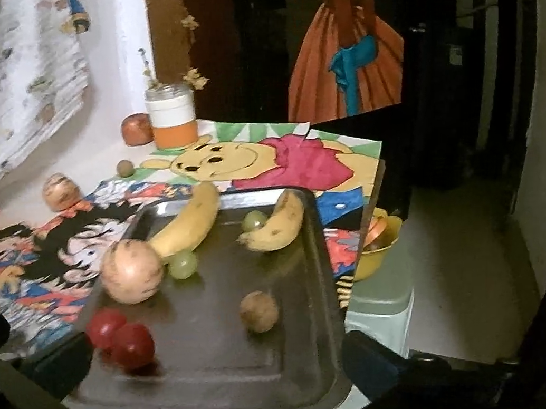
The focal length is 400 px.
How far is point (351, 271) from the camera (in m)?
0.33
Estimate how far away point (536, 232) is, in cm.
106.8
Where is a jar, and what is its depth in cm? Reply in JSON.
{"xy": [169, 105], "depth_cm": 63.9}
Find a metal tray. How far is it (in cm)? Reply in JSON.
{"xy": [216, 374], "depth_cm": 25.8}
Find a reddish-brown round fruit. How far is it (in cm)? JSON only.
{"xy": [133, 348], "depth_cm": 26.5}
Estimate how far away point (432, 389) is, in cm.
7.2
